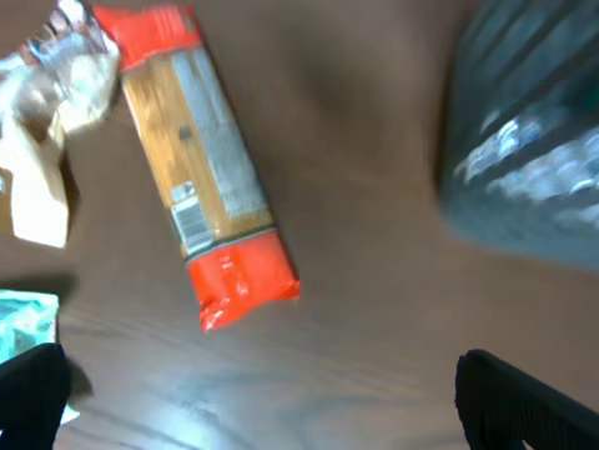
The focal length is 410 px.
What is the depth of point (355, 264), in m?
0.37
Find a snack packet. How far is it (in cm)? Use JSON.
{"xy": [202, 169], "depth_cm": 34.9}
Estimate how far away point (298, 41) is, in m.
0.41
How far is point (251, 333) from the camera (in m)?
0.36
